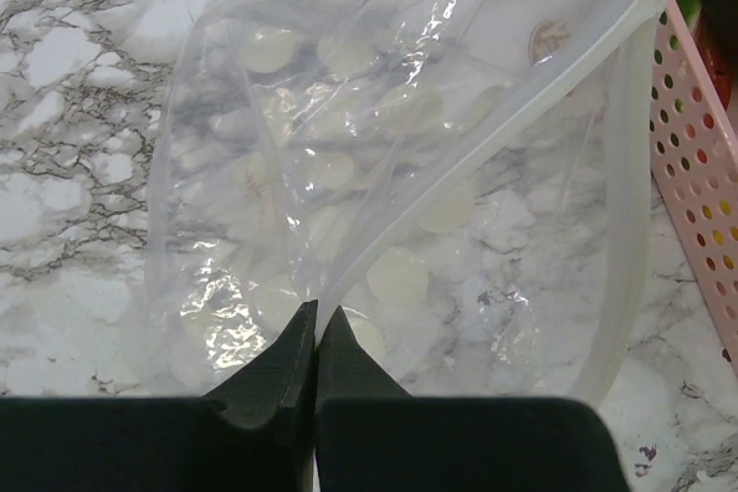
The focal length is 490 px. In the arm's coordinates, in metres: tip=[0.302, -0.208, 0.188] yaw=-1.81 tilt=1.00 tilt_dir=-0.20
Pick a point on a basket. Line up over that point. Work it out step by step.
Basket: at (692, 134)
Going straight down, the gripper lands at: (350, 314)
Gap right in the image ≈ 0.188 m
Gap up in the image ≈ 0.095 m
Image right, in the arm's axes = (cos(yaw), sin(yaw)) = (cos(-1.81), sin(-1.81)) = (-0.237, -0.972)
Image up, in the arm's axes = (-sin(yaw), cos(yaw)) = (0.972, -0.237)
Move = gap right * image right + gap up * image up = 0.188 * (-0.237, -0.972) + 0.095 * (0.972, -0.237) = (0.048, -0.205) m
Goal = tip + move = (0.302, -0.208) + (0.048, -0.205) = (0.350, -0.413) m
Length of the move = sqrt(0.048^2 + (-0.205)^2) = 0.211 m
Lined up before the move (within 0.02 m)? 0.211 >= 0.02, so no
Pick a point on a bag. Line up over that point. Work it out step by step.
Bag: at (416, 153)
Going straight down, the gripper lands at: (350, 314)
Gap right in the image ≈ 0.044 m
Gap up in the image ≈ 0.104 m
Image right, in the arm's axes = (cos(yaw), sin(yaw)) = (cos(-1.81), sin(-1.81)) = (-0.237, -0.972)
Image up, in the arm's axes = (-sin(yaw), cos(yaw)) = (0.972, -0.237)
Move = gap right * image right + gap up * image up = 0.044 * (-0.237, -0.972) + 0.104 * (0.972, -0.237) = (0.091, -0.067) m
Goal = tip + move = (0.302, -0.208) + (0.091, -0.067) = (0.393, -0.275) m
Length of the move = sqrt(0.091^2 + (-0.067)^2) = 0.113 m
Lined up before the move (within 0.02 m)? 0.113 >= 0.02, so no
